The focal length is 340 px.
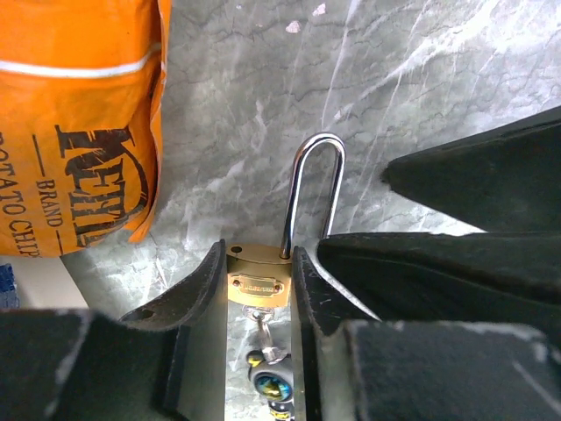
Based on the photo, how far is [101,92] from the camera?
8.1cm

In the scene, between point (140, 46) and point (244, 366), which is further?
point (244, 366)

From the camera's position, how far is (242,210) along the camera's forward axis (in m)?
0.15

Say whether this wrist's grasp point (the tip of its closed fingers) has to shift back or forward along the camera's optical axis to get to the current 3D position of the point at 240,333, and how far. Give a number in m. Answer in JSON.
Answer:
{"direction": "forward", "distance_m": 0.031}

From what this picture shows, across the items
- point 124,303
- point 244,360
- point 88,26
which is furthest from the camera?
point 244,360

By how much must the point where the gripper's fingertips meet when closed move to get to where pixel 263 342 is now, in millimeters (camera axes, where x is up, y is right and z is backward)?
(-51, -3, -32)

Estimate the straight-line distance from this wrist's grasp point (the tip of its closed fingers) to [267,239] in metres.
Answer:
0.009

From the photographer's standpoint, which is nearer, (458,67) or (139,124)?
(139,124)

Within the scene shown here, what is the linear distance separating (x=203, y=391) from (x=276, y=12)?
0.12 metres

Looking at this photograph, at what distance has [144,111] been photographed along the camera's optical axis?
0.322ft

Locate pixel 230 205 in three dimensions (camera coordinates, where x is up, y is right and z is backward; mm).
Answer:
(3, -21, -147)

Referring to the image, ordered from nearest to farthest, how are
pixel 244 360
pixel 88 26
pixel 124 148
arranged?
pixel 88 26 → pixel 124 148 → pixel 244 360

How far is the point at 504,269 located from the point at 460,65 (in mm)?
99

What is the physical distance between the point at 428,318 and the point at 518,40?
0.12 meters

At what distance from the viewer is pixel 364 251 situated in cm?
9.8

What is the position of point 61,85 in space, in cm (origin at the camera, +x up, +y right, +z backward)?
(2.9, -4.9, -7.6)

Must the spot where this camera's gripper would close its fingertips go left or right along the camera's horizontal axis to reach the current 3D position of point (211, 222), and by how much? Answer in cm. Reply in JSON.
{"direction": "left", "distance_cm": 2.3}

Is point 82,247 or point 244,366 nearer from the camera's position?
point 82,247

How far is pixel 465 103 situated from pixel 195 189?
0.12 meters

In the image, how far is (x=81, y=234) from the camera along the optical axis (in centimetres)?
10.9

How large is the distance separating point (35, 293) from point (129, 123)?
0.08m

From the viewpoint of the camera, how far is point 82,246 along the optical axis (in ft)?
0.37

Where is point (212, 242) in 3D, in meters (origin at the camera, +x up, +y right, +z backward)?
(-0.013, -0.030, -0.154)

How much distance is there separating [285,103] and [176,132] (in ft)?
0.14

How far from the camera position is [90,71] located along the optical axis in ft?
0.25

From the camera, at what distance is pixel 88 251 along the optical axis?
14.8 centimetres

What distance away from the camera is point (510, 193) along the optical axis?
0.12 meters
